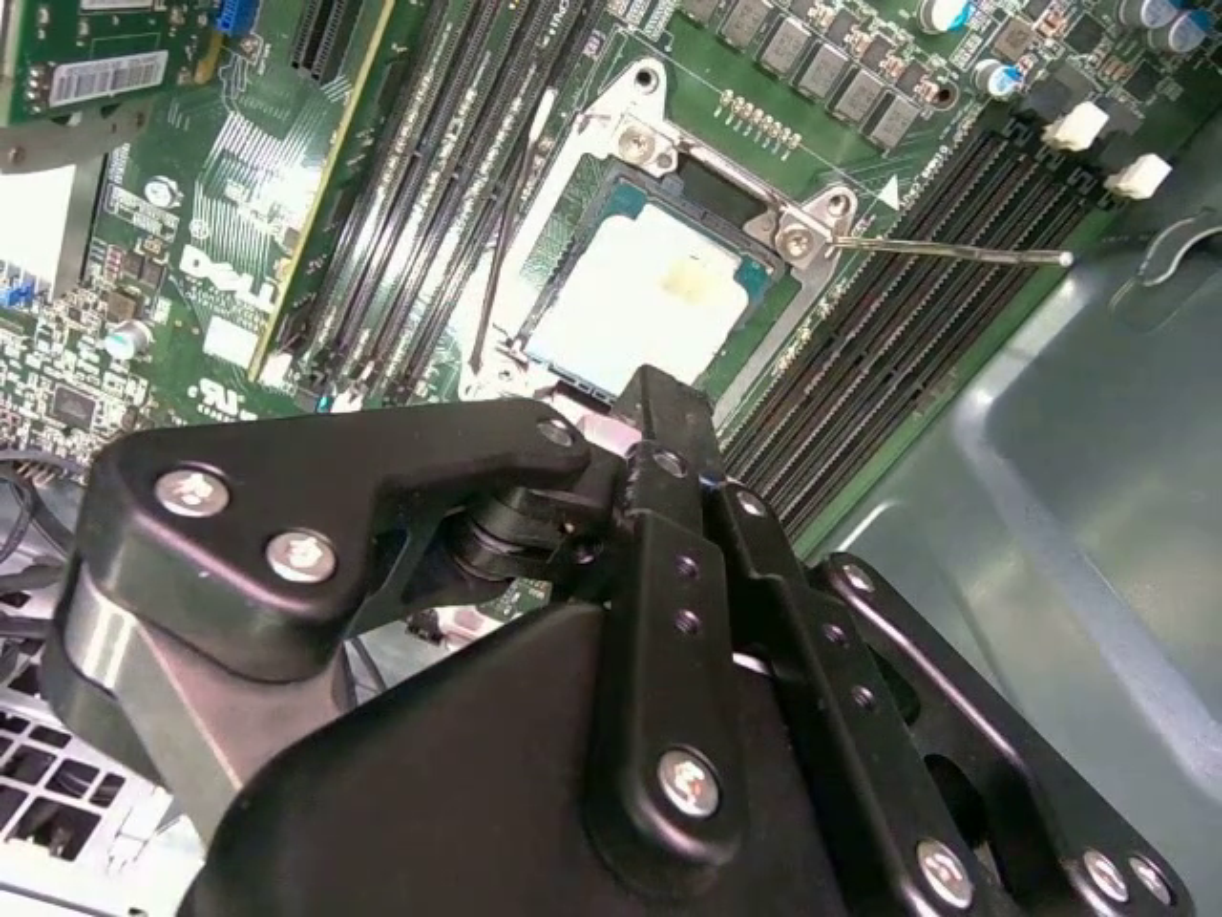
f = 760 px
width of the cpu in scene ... 0.043 metres
